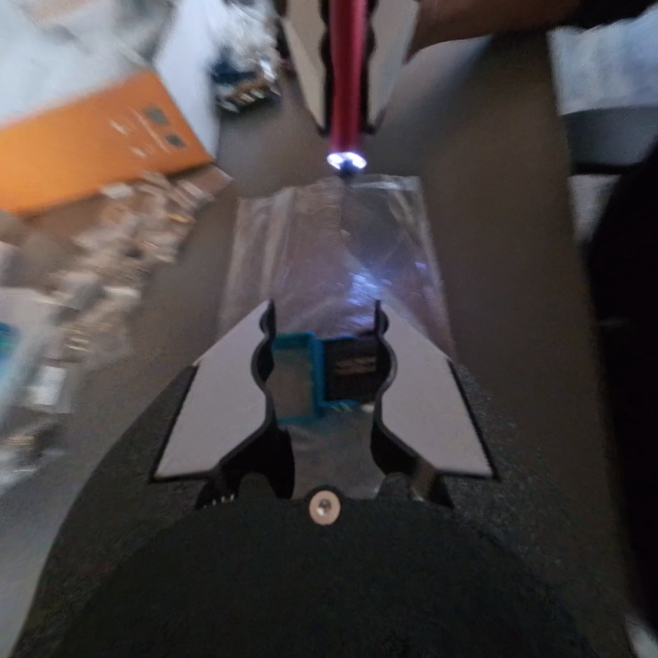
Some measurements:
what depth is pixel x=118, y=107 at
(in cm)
Depth: 26.1 cm.
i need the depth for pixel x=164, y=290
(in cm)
It's 25.6 cm away.
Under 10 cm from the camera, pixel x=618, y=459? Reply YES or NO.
NO
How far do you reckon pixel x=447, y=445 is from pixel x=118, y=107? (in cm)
Around 38.2 cm.
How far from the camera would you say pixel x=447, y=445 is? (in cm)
Maybe 6.7 cm.
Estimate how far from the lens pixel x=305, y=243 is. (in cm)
About 24.4 cm.
